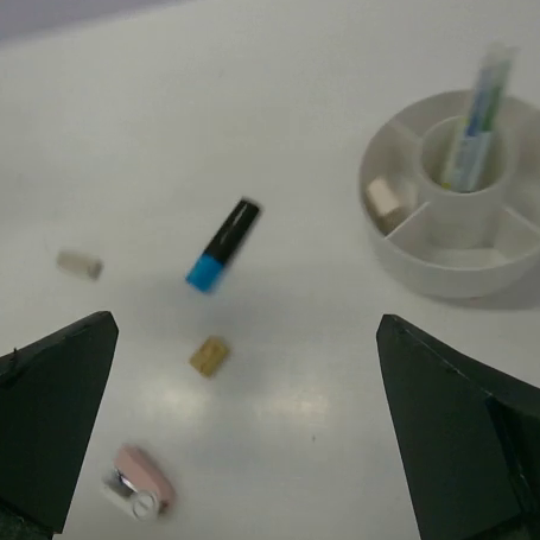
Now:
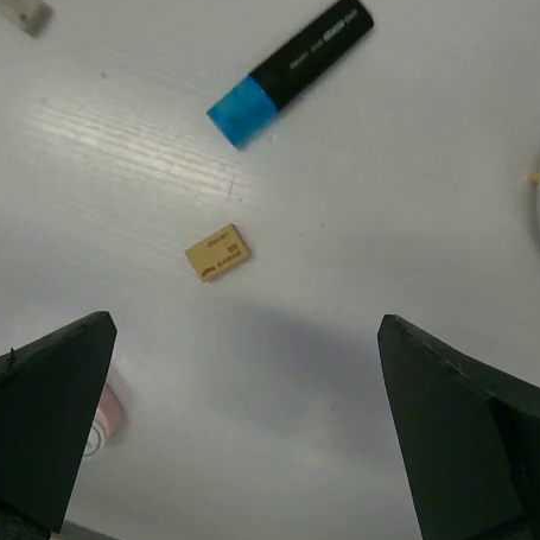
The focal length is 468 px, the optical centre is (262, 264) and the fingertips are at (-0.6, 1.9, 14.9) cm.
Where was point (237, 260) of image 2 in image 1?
[222, 354]
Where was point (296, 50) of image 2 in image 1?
[221, 232]
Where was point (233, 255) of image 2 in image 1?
[217, 352]
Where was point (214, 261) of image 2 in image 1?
[205, 359]
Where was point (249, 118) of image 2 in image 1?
[208, 274]
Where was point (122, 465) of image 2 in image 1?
[176, 537]
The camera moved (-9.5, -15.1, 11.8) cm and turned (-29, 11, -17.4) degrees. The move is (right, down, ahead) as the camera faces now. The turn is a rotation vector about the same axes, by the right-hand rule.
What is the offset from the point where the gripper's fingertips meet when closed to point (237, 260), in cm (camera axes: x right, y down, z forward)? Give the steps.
In image 1: (222, 354)
Lens distortion: small
With the camera's turn undone = (222, 354) rotated by (29, -11, 17.4) degrees = (135, 80)
Disparity in y = 80 − 260 = -180 px
Pixels from centre = 80 − 264 = -184 px
Depth = (focal length × move down − pixels from centre × move ahead) ÷ disparity = (468 × (-15.1) − (-184) × 11.8) ÷ (-180) = (-7066.8 − (-2171.2)) ÷ (-180) = -4895.6 ÷ (-180) = 27.2 cm
Right of the camera = (x − centre x) × depth ÷ focal length = (237 − 262) × 27.2 ÷ 468 = -1.5 cm
Down from the camera = (y − centre y) × depth ÷ focal length = (260 − 264) × 27.2 ÷ 468 = -0.2 cm
From the fingertips = (right, down, depth) − fingertips = (-1.5, -0.2, 27.2) − (-0.6, 1.9, 14.9) = (-0.9, -2.1, 12.3) cm
Between the fingers? no
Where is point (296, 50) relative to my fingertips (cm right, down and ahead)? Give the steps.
In image 1: (221, 232)
Lens distortion: small
With the camera's turn undone = (221, 232) rotated by (29, -11, 17.4) degrees = (166, -73)
Disparity in x = 166 − 296 = -130 px
Pixels from centre = 166 − 262 = -96 px
Depth = (focal length × move right − pixels from centre × move ahead) ÷ disparity = (468 × (-9.5) − (-96) × 11.8) ÷ (-130) = (-4446 − (-1132.8)) ÷ (-130) = -3313.2 ÷ (-130) = 25.5 cm
Right of the camera = (x − centre x) × depth ÷ focal length = (296 − 262) × 25.5 ÷ 468 = 1.9 cm
Down from the camera = (y − centre y) × depth ÷ focal length = (50 − 264) × 25.5 ÷ 468 = -11.7 cm
From the fingertips = (right, down, depth) − fingertips = (1.9, -11.7, 25.5) − (-0.6, 1.9, 14.9) = (2.5, -13.6, 10.6) cm
Between the fingers? no
